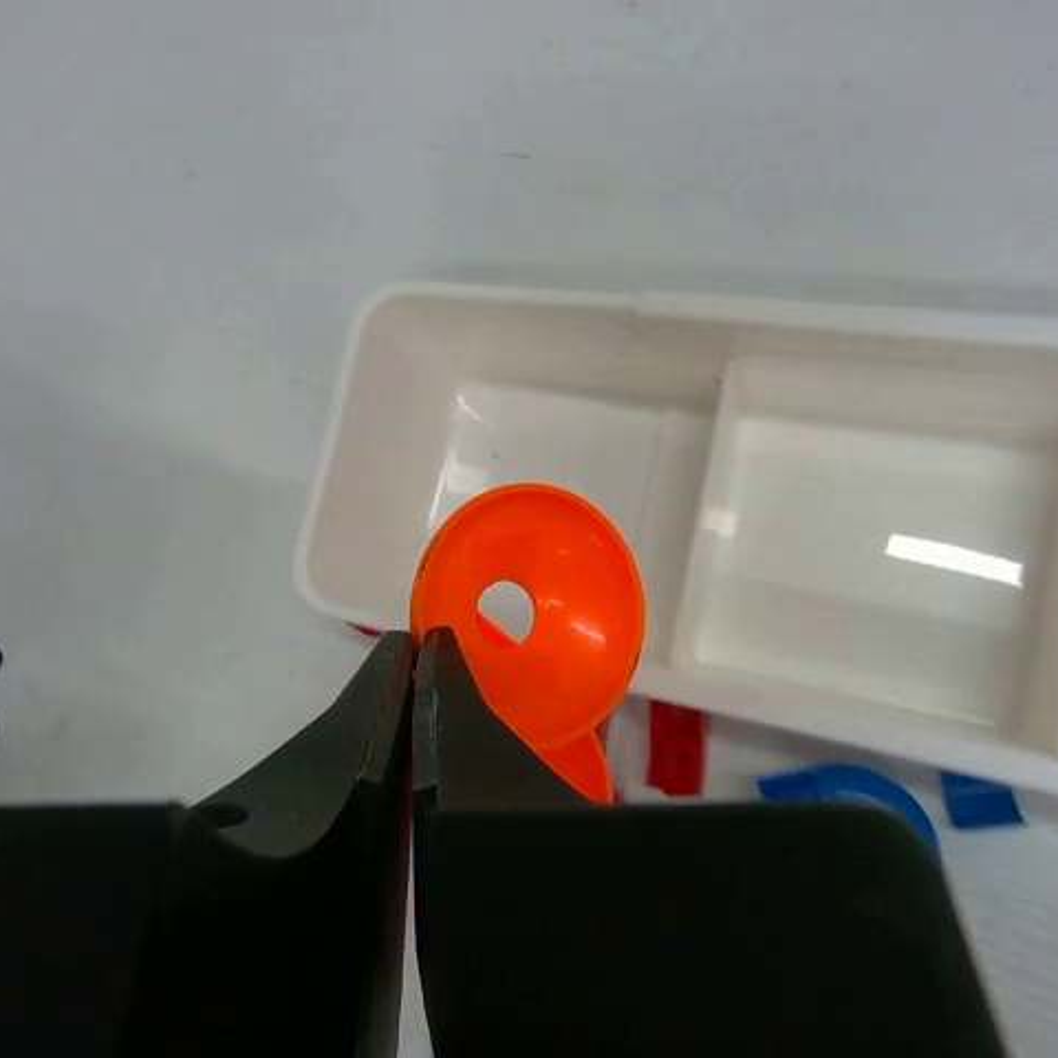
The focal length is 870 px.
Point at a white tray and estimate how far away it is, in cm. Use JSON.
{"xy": [880, 508], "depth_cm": 24.5}
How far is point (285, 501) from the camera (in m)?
0.33
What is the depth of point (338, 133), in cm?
34.5
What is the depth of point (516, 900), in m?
0.03
